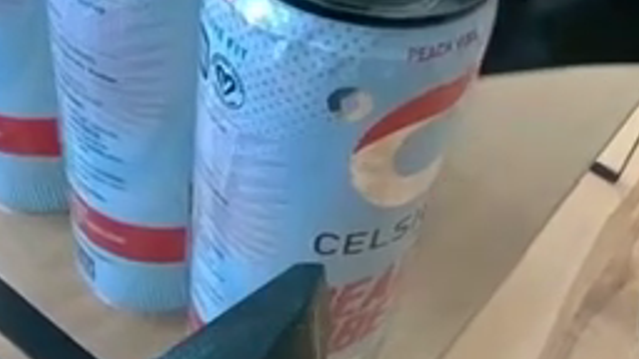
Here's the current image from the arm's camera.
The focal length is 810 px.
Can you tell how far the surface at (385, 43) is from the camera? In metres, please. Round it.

~0.14 metres

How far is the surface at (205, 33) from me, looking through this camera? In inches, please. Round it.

~6 inches

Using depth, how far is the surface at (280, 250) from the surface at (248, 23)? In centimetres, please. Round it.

~5 centimetres

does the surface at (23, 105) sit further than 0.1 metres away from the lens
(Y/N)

Y

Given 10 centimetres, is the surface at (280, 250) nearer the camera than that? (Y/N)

N

